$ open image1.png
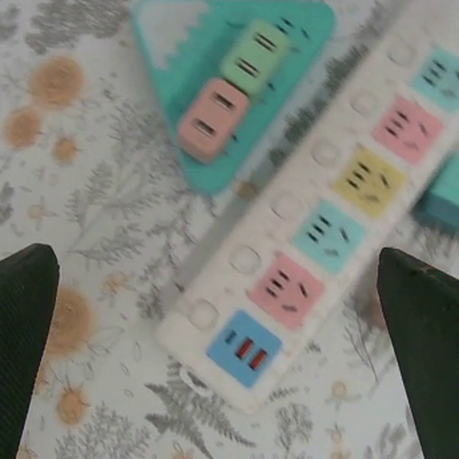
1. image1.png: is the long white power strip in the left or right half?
right
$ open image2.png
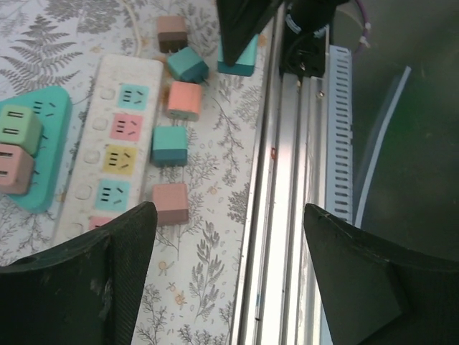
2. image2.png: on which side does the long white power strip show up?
left
